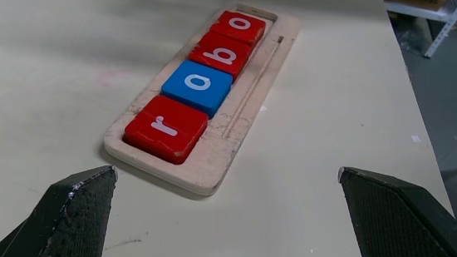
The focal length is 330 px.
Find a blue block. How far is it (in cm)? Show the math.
Pixel: (197, 86)
Endpoints: (172, 73), (225, 98)
Size in pixels = √((225 − 172)² + (98 − 73)²) = 59 px
Physical size ≈ 3.3 cm
Depth = focal length × physical size / size in pixels = 330 × 3.3 / 59 = 18.5 cm
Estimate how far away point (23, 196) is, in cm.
14.2
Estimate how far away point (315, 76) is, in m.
0.22
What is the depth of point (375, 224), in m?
0.08
